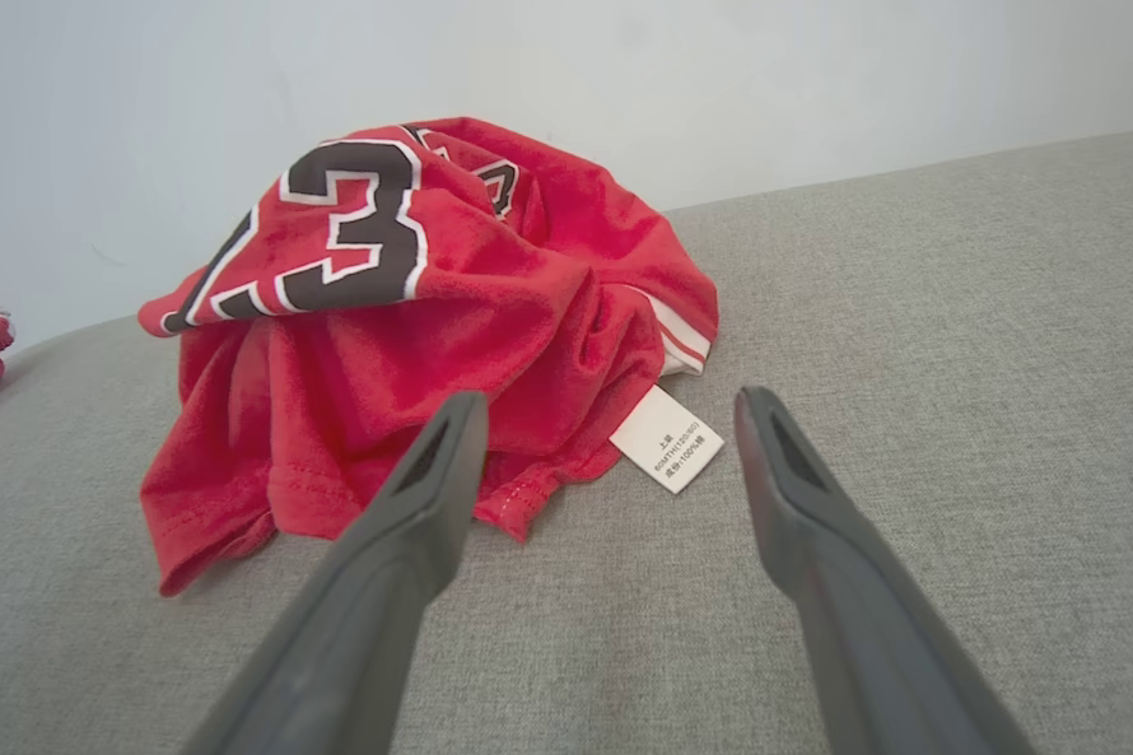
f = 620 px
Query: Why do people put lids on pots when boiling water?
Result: A lid keeps heat in, so the water boils faster.
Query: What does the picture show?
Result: A crumpled red jersey with black numbers lies on a grey fabric surface in front of two gripper fingers.
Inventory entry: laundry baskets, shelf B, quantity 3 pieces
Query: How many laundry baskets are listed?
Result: 3 pieces
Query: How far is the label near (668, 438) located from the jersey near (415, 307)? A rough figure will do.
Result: approx. 4in
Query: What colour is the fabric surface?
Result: Grey
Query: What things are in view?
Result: A red jersey, a white label, a grey fabric surface, a pale wall and two gripper fingers are in view.
